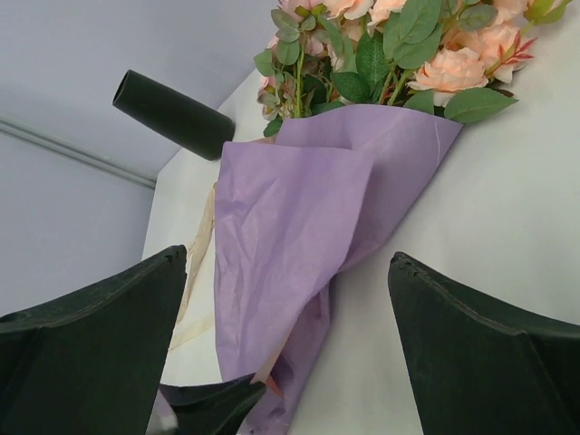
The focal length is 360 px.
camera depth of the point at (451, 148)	32.0 centimeters
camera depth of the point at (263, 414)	33.1 centimeters
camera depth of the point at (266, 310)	33.1 centimeters
